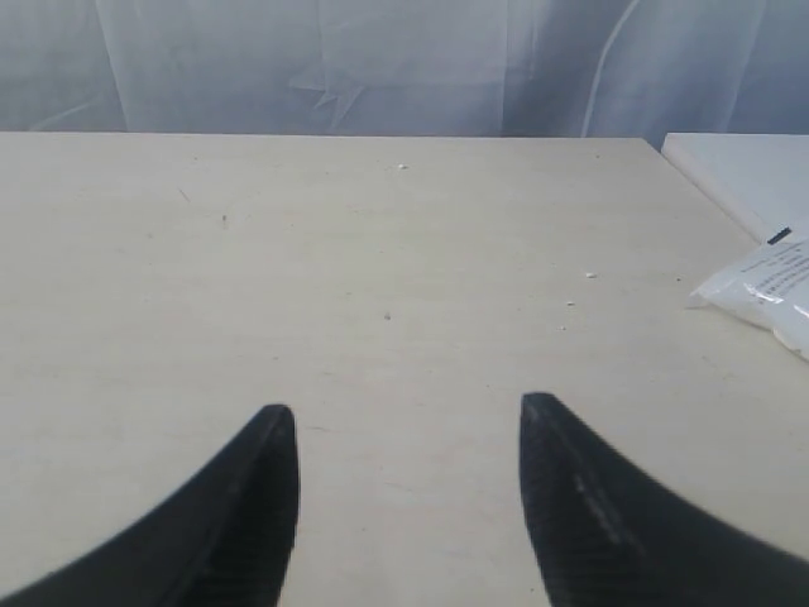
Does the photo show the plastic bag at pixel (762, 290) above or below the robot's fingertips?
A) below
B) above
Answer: B)
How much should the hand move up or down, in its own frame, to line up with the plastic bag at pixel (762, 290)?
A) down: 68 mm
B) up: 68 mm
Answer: A)
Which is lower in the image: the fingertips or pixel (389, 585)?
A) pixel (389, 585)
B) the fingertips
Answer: A)
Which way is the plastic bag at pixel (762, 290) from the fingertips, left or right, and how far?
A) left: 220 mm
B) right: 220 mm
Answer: B)
